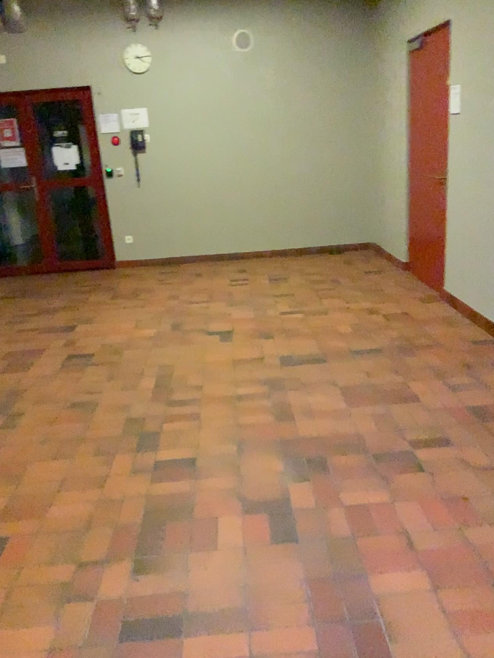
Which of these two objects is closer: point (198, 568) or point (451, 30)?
point (198, 568)

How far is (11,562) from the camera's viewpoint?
7.56 feet

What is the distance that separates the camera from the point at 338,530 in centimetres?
233

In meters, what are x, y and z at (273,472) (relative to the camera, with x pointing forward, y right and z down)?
(2.78, 0.12, 0.64)

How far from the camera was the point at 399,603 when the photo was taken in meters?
1.95

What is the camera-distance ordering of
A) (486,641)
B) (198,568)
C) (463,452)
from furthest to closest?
(463,452) → (198,568) → (486,641)

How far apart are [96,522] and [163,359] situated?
1.89 metres

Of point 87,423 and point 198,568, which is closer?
point 198,568

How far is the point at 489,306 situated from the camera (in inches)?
170

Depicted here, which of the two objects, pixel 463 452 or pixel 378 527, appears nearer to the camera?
pixel 378 527

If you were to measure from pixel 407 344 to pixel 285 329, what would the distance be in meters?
0.95

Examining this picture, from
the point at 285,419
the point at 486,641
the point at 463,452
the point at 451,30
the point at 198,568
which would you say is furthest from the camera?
the point at 451,30

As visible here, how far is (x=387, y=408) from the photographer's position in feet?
10.9

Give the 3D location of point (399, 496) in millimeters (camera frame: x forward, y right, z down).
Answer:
(2526, 622, 683)

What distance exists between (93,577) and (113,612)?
0.67ft

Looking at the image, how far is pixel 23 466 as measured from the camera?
2990 mm

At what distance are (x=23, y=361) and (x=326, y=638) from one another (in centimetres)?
326

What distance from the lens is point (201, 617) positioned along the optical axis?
1.96 metres

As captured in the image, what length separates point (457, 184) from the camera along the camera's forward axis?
4.81 meters

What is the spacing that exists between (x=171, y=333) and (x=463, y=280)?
2289 mm

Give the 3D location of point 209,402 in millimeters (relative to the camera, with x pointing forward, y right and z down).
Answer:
(3555, -212, 423)

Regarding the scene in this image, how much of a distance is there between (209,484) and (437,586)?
1072 mm

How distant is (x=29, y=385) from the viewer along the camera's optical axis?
400 cm
